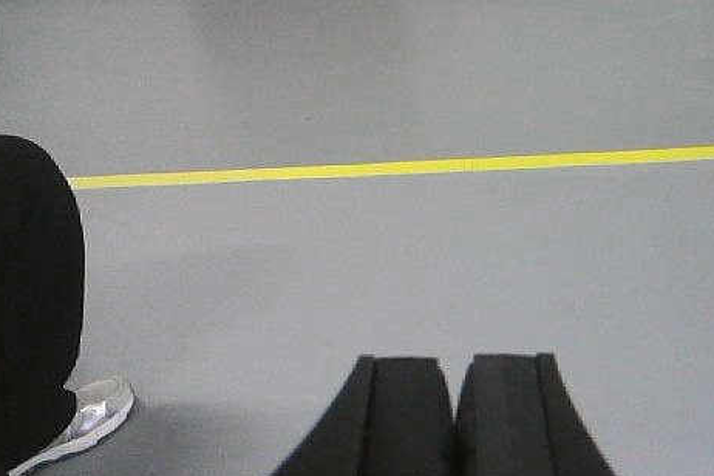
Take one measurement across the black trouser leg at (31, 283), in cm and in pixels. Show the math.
True span ≈ 44.3 cm
Edge pixels: (31, 144), (31, 453)
Apparent span = 453 − 144 = 309 px
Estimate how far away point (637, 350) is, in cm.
125.6
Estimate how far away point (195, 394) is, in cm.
126.2
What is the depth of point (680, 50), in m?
2.128
